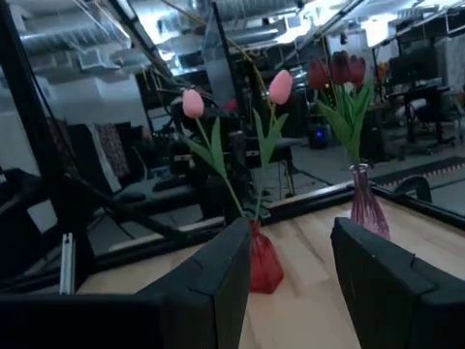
three-part fingertip move to the maroon tulip at [338, 66] (mm): right 94; up 45; forward 384
TCP lateral offset to the red vase at [267, 274] (mm): left 8
the red vase at [267, 274] forward distance from tips along the gripper's axis (mm): 310
